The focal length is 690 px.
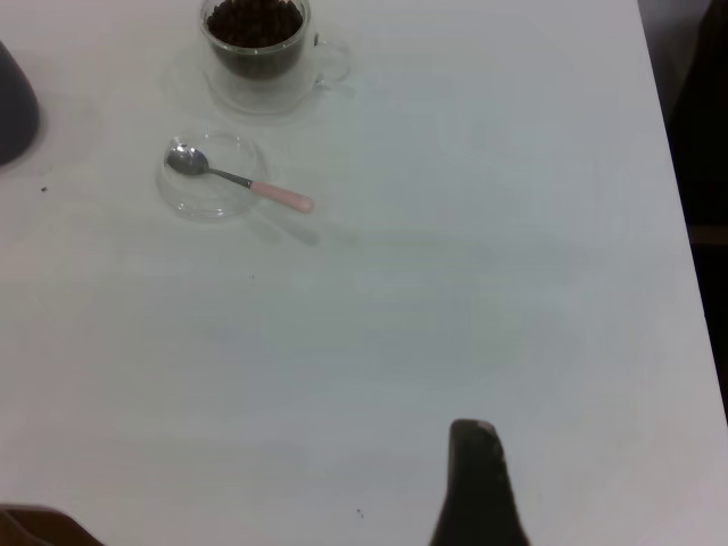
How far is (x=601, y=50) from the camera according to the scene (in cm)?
63.7

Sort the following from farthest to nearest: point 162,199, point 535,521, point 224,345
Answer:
point 162,199 > point 224,345 > point 535,521

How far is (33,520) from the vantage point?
0.429 m

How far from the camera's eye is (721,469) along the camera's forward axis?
45.9 cm

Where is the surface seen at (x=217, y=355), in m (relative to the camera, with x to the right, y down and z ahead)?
(-0.098, 0.054, 0.484)

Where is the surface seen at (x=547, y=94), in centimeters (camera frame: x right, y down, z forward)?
(16.6, -16.1, 61.0)

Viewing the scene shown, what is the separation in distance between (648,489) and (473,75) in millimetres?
368

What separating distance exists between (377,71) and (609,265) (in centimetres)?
26.1

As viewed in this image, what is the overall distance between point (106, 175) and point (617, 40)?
1.538 ft

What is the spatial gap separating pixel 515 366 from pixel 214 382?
21.0 centimetres

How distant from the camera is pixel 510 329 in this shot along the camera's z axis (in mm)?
502

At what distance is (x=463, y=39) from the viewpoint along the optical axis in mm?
638

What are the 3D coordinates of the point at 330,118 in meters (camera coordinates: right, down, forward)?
(-0.023, -0.136, 0.589)

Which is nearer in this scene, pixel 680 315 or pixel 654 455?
pixel 654 455

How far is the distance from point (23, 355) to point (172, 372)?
103 millimetres

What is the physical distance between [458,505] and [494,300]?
0.427m

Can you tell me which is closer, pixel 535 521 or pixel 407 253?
pixel 535 521

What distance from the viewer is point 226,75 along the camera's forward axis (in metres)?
0.570

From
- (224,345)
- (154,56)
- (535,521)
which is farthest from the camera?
(154,56)

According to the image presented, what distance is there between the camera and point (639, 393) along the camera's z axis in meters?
0.482

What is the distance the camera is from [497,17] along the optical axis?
0.653 meters

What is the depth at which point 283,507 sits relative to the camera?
17.23 inches

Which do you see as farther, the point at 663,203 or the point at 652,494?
the point at 663,203
